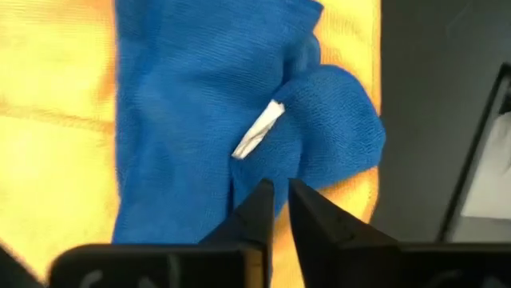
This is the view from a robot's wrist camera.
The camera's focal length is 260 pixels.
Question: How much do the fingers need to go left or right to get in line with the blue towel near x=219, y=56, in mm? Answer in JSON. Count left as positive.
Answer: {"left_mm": 30}

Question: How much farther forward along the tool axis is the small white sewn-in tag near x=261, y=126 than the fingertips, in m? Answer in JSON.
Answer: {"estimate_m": 0.041}

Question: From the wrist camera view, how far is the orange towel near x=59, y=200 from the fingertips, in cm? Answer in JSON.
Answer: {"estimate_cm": 12.9}

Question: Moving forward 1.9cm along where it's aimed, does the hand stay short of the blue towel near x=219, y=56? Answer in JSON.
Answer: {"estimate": true}

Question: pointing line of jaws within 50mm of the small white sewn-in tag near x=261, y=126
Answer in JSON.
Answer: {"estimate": true}

